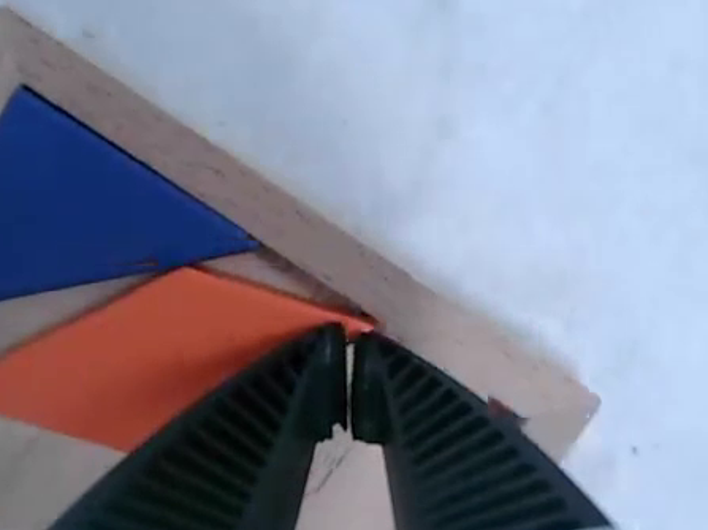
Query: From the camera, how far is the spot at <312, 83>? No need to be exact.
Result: 0.12 m
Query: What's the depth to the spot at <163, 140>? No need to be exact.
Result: 0.12 m
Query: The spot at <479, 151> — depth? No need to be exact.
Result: 0.13 m
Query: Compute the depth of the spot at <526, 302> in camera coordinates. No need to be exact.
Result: 0.13 m
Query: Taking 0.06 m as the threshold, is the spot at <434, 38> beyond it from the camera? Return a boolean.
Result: True
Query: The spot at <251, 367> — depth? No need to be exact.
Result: 0.11 m
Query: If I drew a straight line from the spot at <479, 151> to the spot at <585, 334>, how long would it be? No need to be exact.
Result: 0.04 m
